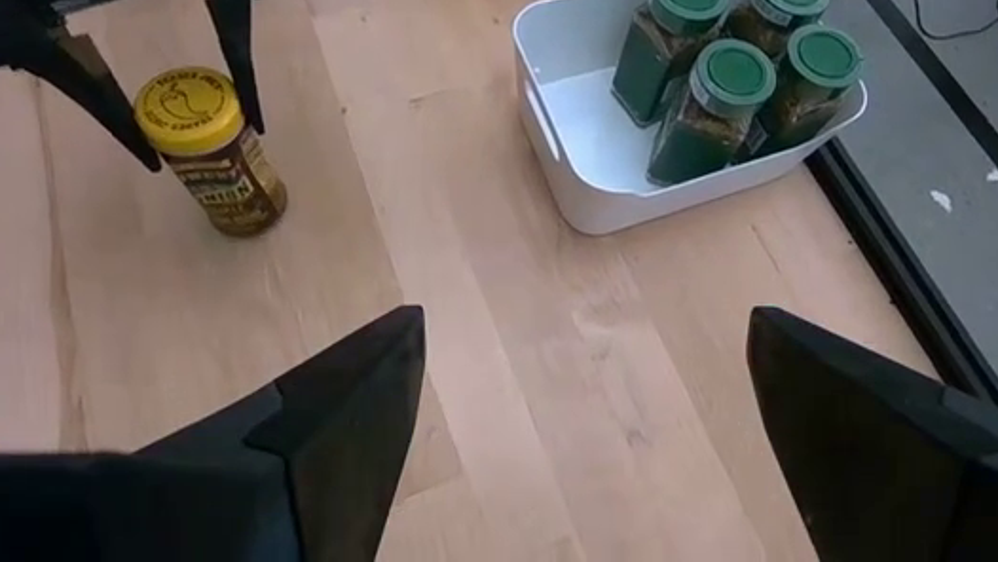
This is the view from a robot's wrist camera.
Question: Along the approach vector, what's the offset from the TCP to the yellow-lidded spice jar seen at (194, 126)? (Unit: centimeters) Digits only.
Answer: 19.7

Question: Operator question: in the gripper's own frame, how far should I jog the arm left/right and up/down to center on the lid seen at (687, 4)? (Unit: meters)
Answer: 0.081 right / 0.049 up

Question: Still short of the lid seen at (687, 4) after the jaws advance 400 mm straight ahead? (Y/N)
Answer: N

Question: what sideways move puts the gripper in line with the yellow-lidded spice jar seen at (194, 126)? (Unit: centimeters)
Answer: 17.1 left

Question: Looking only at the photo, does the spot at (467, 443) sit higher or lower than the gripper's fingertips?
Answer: lower

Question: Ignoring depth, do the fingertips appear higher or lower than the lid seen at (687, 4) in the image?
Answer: lower

